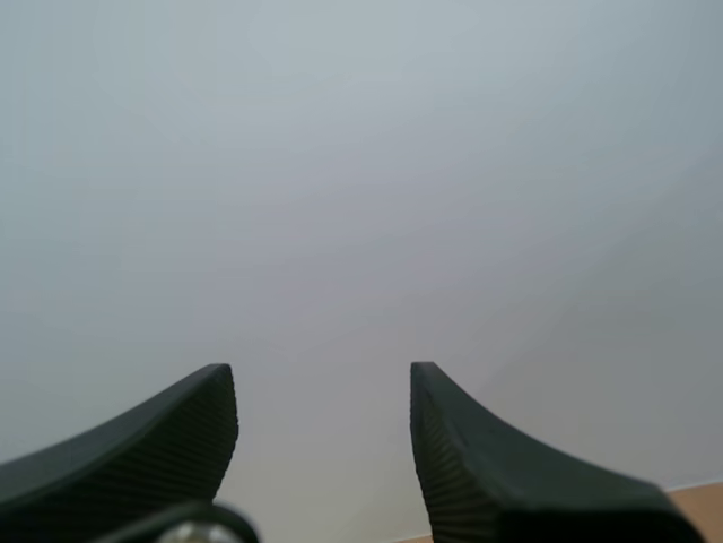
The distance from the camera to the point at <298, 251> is 39.9 centimeters.
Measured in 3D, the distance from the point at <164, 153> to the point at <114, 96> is 6.0 centimeters.
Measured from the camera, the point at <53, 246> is 39.3 centimeters away.
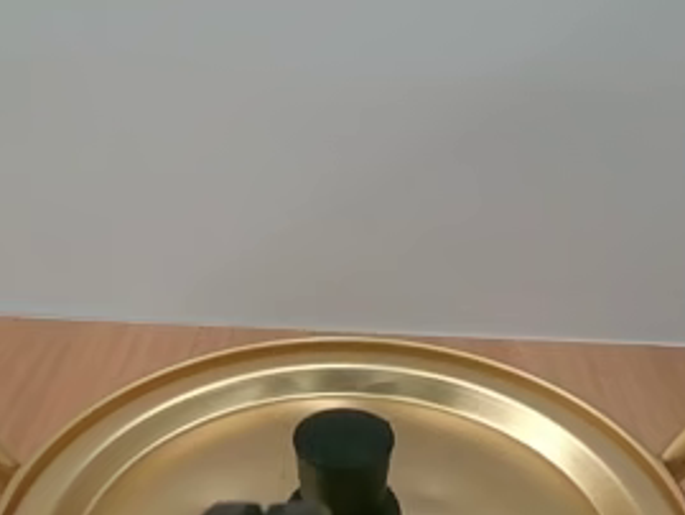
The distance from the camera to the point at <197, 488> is 24.1 centimeters.
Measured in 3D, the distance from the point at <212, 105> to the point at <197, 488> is 19.9 centimeters.
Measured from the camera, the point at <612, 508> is 23.7 centimeters away.
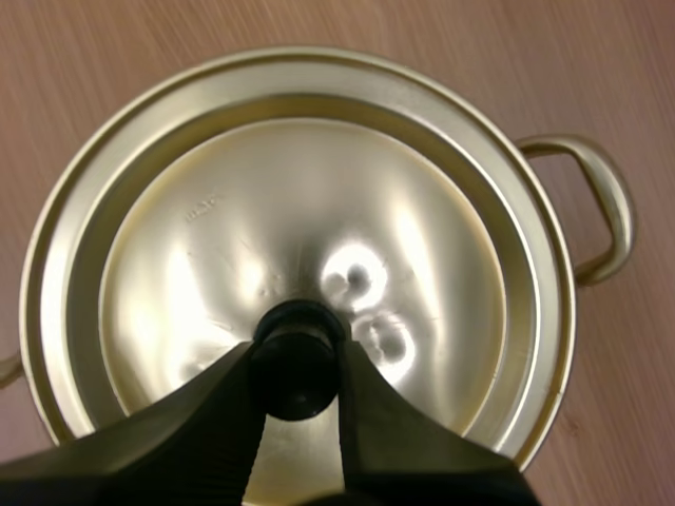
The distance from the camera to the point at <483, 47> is 21.0 centimeters.
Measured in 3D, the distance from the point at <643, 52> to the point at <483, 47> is 8.7 centimeters.
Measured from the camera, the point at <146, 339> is 13.7 centimeters away.
